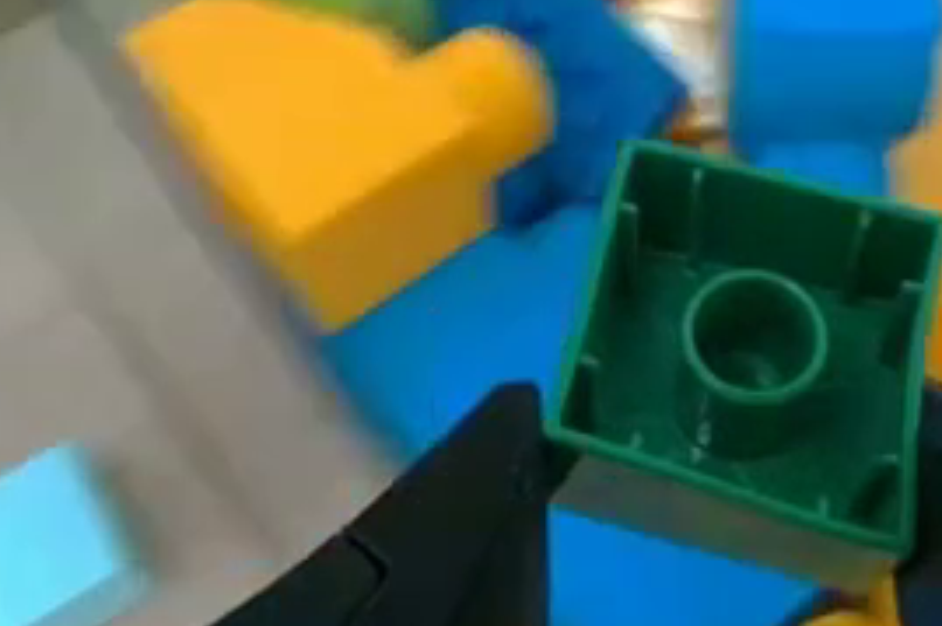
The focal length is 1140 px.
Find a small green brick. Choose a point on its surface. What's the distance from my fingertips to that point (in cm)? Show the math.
Where the fingertips would meet: at (728, 447), depth ≈ 11.0 cm
Small green brick: at (737, 400), depth ≈ 9.9 cm
Forward = object depth − fingertip depth = 9.9 − 11.0 = -1.1 cm
Right of the fingertips ≈ 0.0 cm
Down from the fingertips ≈ -0.6 cm
Total distance = √(forward² + right² + down²) = √((-1.1)² + 0.0² + (-0.6)²) = 1.3 cm
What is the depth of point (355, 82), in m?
0.201
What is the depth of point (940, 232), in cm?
10.4
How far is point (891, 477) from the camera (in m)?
0.095
